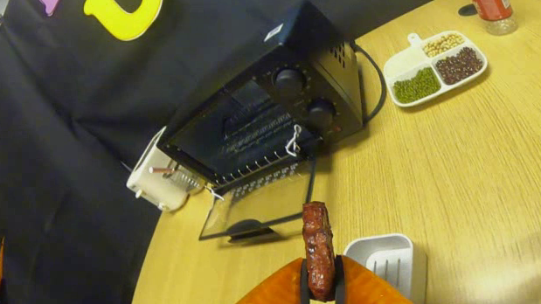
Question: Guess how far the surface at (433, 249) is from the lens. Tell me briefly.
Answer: The surface at (433, 249) sits 22.3 cm from the camera.

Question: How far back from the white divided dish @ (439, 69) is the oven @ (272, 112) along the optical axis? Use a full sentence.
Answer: From the camera, the oven @ (272, 112) is more distant than the white divided dish @ (439, 69) by 22.7 cm.

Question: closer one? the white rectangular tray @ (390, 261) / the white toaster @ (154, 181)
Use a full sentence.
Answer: Weighing the white rectangular tray @ (390, 261) against the white toaster @ (154, 181) for camera distance, the nearer is the white rectangular tray.

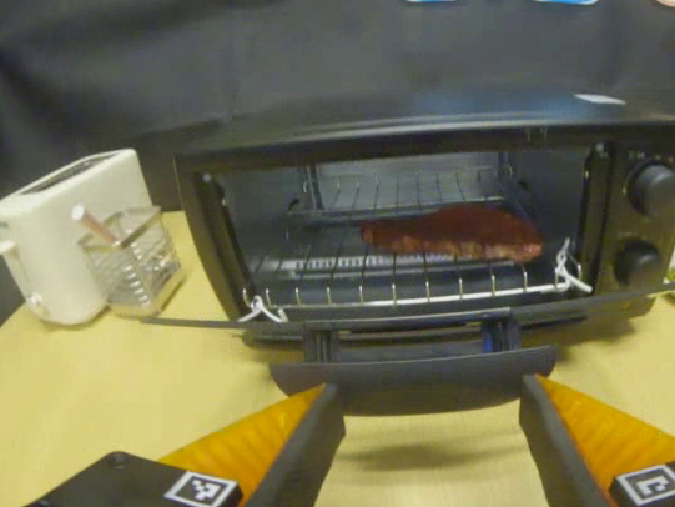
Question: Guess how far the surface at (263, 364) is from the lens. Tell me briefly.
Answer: The surface at (263, 364) sits 33.5 cm from the camera.

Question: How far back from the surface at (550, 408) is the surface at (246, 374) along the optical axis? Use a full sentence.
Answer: From the camera, the surface at (246, 374) is more distant than the surface at (550, 408) by 21.6 cm.

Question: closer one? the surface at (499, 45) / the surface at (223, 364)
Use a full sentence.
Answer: Weighing the surface at (499, 45) against the surface at (223, 364) for camera distance, the nearer is the surface at (223, 364).

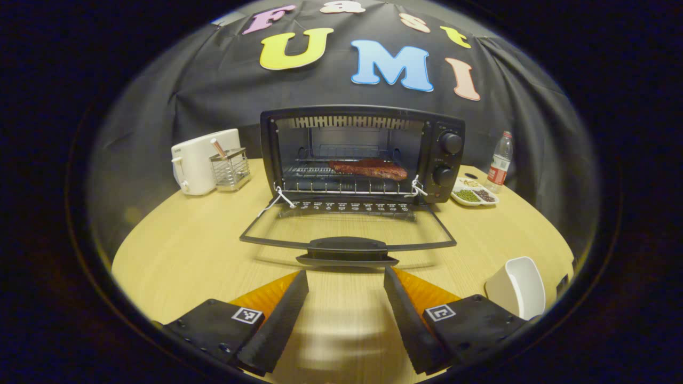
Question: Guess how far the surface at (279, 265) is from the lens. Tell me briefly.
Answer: The surface at (279, 265) sits 19.1 cm from the camera.

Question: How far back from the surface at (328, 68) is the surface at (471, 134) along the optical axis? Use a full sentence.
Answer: From the camera, the surface at (471, 134) is more distant than the surface at (328, 68) by 10.6 cm.

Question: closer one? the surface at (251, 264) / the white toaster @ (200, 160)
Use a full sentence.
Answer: Weighing the surface at (251, 264) against the white toaster @ (200, 160) for camera distance, the nearer is the surface at (251, 264).

